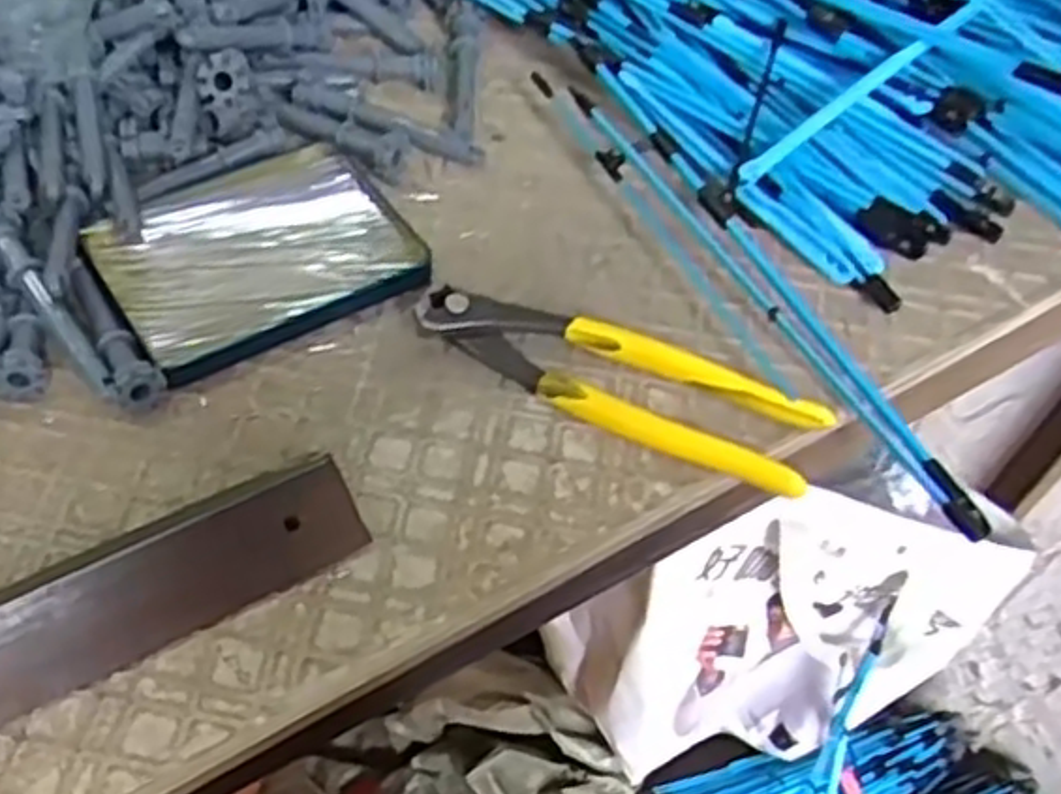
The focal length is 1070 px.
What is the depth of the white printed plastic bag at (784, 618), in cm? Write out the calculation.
Opposite edges: (609, 745), (1007, 522)
Actual size across the line of sight ≈ 35.7 cm
Size in pixels = √((1007 − 609)² + (745 − 522)²) = 456 px
Distance = focal length × actual size ÷ size in pixels = 1070 × 35.7 ÷ 456 = 83.8 cm
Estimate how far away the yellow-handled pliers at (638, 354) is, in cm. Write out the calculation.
Opposite edges: (417, 322), (804, 478)
Actual size across the line of sight ≈ 16.7 cm
Size in pixels = √((804 − 417)² + (478 − 322)²) = 417 px
Distance = focal length × actual size ÷ size in pixels = 1070 × 16.7 ÷ 417 = 42.9 cm
